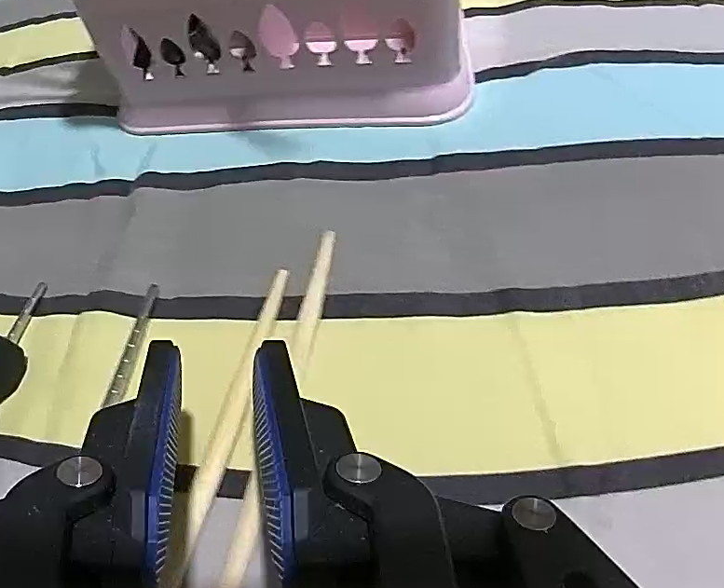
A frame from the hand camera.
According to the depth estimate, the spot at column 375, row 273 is 16.6 centimetres from the camera.
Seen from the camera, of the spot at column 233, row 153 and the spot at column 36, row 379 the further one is the spot at column 233, row 153.
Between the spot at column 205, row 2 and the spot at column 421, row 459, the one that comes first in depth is the spot at column 421, row 459.
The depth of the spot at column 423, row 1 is 16.4 centimetres.
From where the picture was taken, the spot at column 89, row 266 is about 17.6 centimetres away.
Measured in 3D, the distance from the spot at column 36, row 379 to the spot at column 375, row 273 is 10.7 centimetres.
